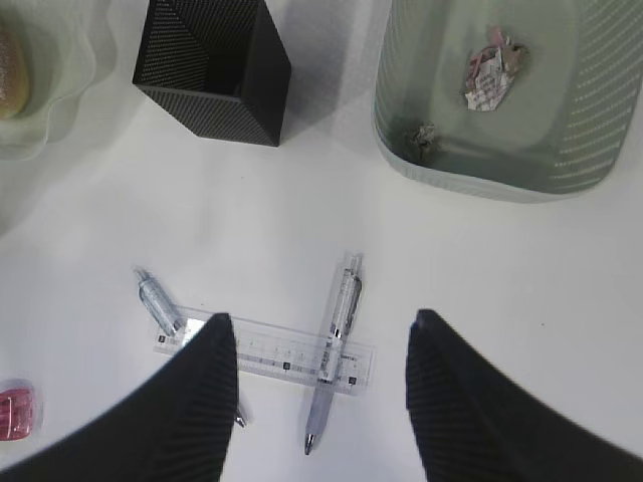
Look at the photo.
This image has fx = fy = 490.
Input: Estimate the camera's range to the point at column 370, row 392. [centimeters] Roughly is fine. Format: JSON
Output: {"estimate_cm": 37}
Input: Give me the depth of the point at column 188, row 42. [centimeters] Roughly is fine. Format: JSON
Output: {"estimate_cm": 37}
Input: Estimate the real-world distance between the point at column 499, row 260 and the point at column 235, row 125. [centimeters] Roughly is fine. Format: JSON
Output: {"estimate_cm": 22}
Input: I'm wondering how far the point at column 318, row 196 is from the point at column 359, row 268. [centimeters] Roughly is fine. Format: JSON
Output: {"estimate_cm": 7}
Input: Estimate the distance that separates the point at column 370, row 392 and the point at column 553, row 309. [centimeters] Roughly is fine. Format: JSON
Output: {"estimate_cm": 15}
